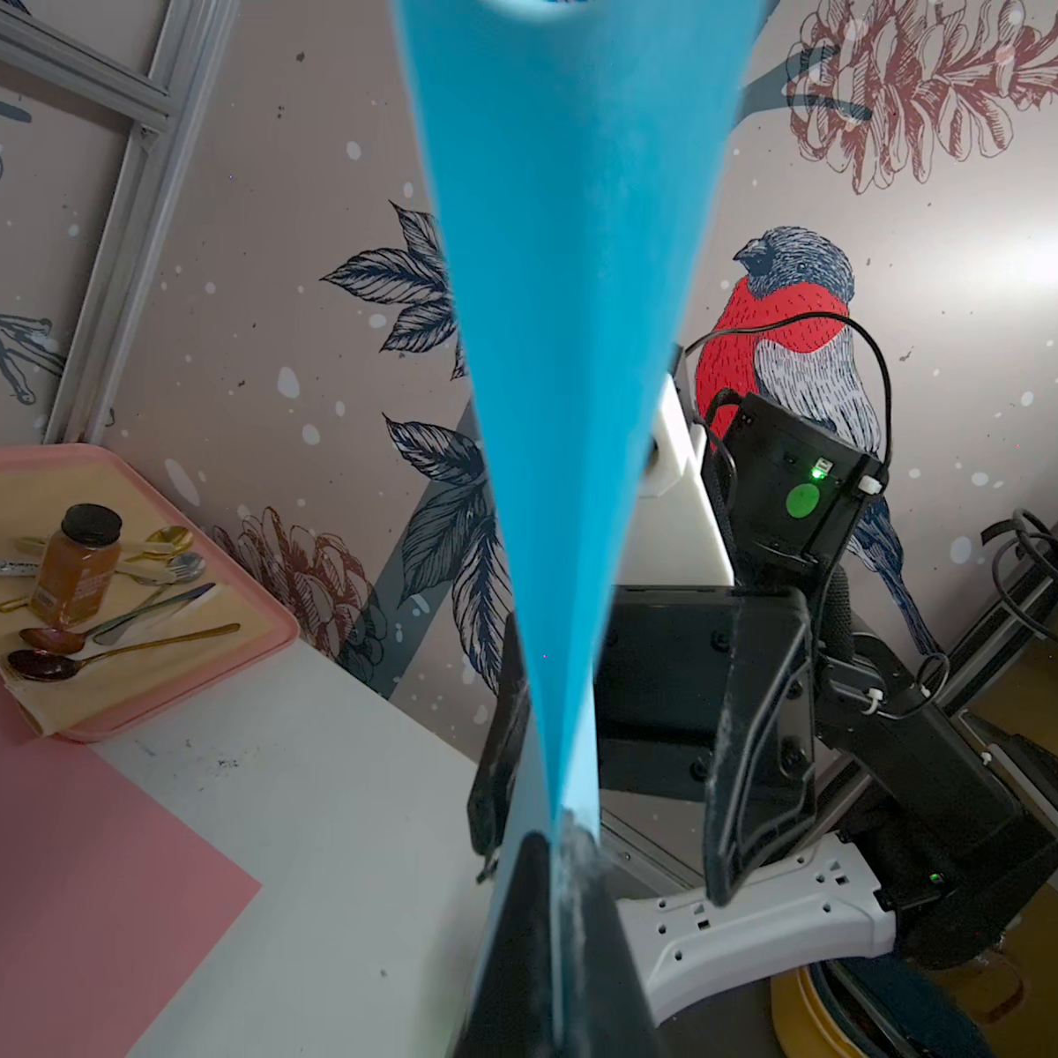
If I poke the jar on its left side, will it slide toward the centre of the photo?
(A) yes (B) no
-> A
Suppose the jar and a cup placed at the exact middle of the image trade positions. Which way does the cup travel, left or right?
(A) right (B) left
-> B
